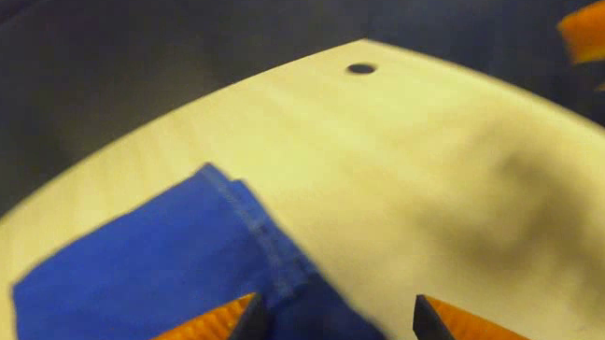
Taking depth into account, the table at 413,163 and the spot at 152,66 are 39.6 cm apart.
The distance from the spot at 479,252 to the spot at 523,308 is 6.3 cm.
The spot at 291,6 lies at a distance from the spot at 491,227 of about 48.1 cm.
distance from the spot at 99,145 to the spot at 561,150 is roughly 66.3 cm
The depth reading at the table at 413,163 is 28.0 cm.
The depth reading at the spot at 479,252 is 19.1 cm.
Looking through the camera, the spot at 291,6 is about 44.7 cm away.
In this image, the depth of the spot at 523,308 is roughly 14.5 cm.
